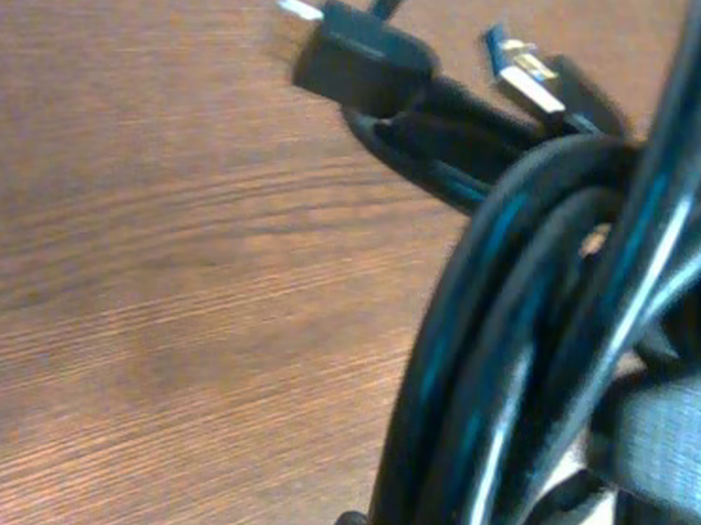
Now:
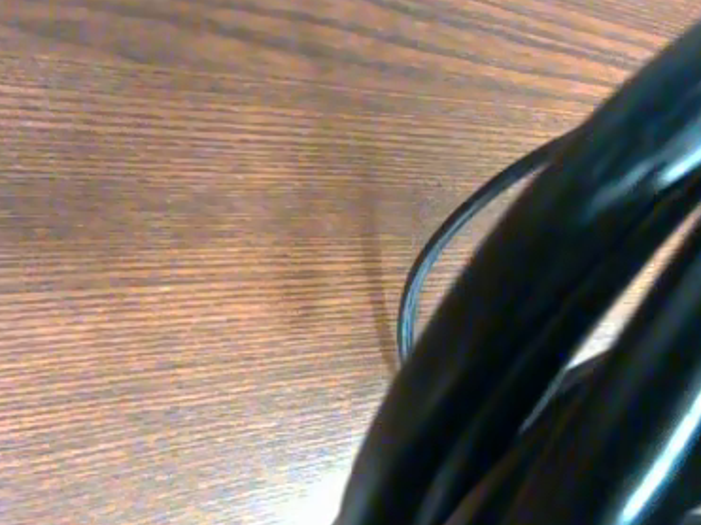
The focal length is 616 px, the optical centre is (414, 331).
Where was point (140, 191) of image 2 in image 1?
[232, 343]
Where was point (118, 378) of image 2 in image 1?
[246, 469]
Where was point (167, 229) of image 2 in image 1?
[254, 362]
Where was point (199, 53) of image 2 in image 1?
[246, 249]
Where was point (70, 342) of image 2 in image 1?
[212, 451]
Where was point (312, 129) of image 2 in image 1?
[328, 274]
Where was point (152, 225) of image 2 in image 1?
[244, 362]
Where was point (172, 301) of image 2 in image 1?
[268, 408]
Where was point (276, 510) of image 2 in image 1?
out of view
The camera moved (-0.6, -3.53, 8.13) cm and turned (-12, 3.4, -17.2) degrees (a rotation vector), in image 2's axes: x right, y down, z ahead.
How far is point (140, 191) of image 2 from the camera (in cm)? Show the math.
Same point in image 1: (232, 343)
Lens distortion: small
Without the rotation = (232, 343) rotated by (12, -3.4, 17.2) degrees = (211, 150)
Shift in x = 211 - 140 = 71 px
Pixels from centre = 211 - 414 = -203 px
Depth = (focal length · move right - pixels from centre · move ahead) / shift = (616 · (-0.6) - (-203) · 8.13) / 71 = (-369.6 - (-1650.39)) / 71 = 1280.79 / 71 = 18.0 cm
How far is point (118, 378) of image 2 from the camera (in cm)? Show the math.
Same point in image 1: (246, 469)
Lens distortion: small
Without the rotation = (246, 469) rotated by (12, -3.4, 17.2) degrees = (195, 280)
Shift in y = 280 - 378 = -98 px
Pixels from centre = 280 - 331 = -51 px
Depth = (focal length · move down - pixels from centre · move ahead) / shift = (616 · (-3.53) - (-51) · 8.13) / (-98) = (-2174.48 - (-414.63)) / (-98) = -1759.85 / (-98) = 18.0 cm
